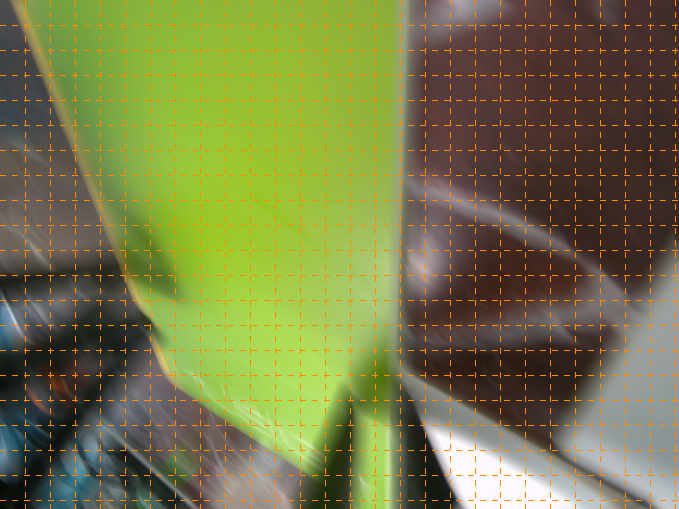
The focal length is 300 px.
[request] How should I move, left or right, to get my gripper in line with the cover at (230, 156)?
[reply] Left
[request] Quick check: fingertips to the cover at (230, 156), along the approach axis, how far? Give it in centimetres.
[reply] 2.5 cm
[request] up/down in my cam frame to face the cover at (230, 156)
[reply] Up
